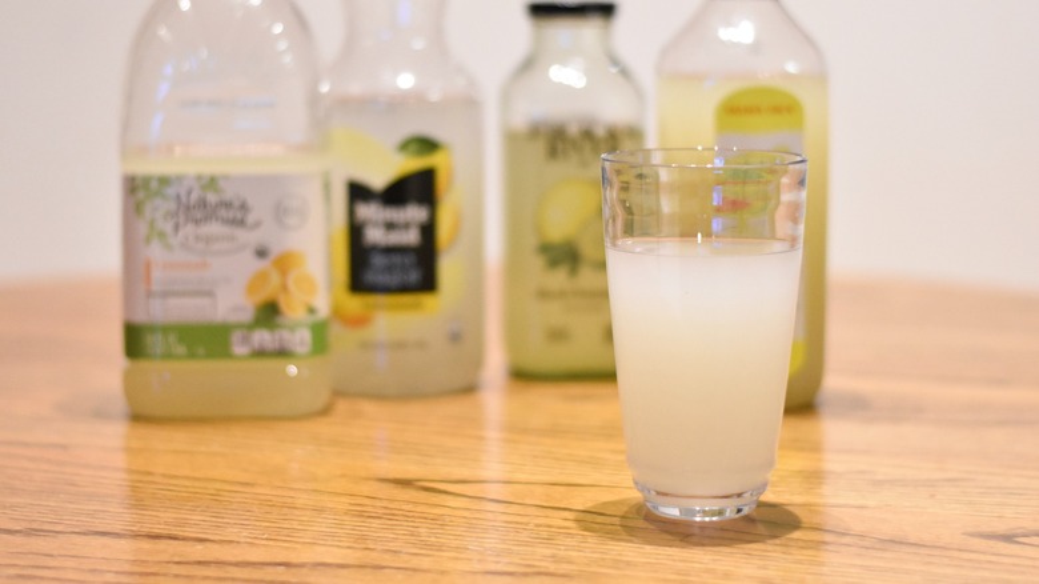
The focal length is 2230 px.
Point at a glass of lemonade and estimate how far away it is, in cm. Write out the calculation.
Pixel: (703, 319)
Edges: (701, 519), (703, 148)
Size in the image = √((703 - 701)² + (519 - 148)²) = 371 px
Real size ≈ 14.3 cm
Depth = focal length · real size / size in the image = 2230 · 14.3 / 371 = 86.0 cm
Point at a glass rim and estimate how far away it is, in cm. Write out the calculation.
Pixel: (677, 162)
Edges: (602, 156), (807, 159)
Size in the image = √((807 - 602)² + (159 - 156)²) = 205 px
Real size ≈ 8.2 cm
Depth = focal length · real size / size in the image = 2230 · 8.2 / 205 = 89.2 cm
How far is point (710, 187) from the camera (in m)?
0.85
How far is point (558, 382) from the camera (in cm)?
117.1
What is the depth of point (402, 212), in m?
1.12
